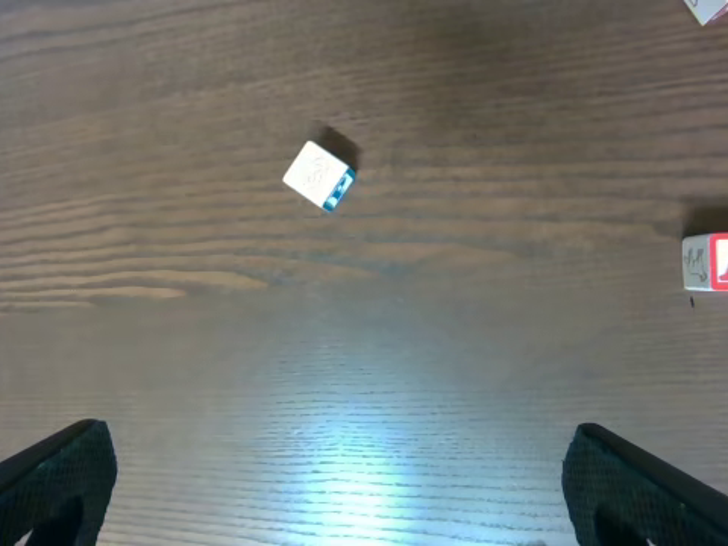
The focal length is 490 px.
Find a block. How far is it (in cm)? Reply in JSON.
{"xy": [319, 175], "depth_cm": 29.6}
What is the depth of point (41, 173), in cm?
37.3
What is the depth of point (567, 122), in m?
0.296
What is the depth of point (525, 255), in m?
0.301
